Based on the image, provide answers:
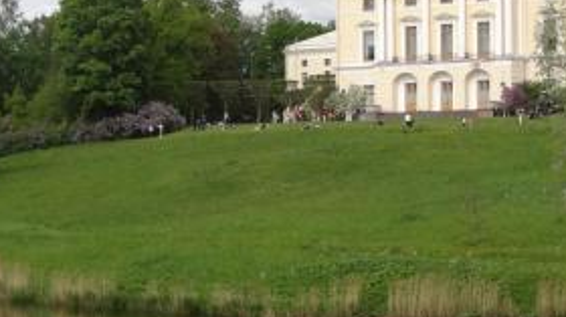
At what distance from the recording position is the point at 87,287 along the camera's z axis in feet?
113

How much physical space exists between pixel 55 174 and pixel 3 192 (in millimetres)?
4260

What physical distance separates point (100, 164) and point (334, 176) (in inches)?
603

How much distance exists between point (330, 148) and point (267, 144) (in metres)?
6.04

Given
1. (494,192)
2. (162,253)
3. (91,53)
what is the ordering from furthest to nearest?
(91,53), (494,192), (162,253)

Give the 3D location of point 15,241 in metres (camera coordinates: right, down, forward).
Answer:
(-8.42, 2.60, 42.64)

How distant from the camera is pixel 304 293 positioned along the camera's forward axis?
103ft

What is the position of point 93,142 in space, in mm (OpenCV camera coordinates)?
(-11028, -962, 78610)

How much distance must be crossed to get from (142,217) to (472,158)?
13.6 meters

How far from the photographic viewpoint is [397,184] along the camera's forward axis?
50360mm

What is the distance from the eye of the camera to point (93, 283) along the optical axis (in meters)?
34.6

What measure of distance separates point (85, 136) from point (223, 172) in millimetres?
22886

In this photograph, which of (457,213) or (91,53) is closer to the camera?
(457,213)

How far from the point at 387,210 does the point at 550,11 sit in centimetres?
2172

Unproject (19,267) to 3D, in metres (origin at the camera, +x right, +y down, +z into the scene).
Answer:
(-7.23, 2.99, 37.20)

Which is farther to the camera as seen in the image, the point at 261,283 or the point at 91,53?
the point at 91,53

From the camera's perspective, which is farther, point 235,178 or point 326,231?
point 235,178

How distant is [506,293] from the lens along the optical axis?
29745 mm

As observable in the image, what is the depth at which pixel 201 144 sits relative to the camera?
225ft

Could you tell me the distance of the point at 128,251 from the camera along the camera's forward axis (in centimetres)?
3821

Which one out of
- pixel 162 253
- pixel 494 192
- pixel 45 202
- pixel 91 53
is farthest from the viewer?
pixel 91 53

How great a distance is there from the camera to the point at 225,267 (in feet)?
114

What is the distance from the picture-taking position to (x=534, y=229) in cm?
3755
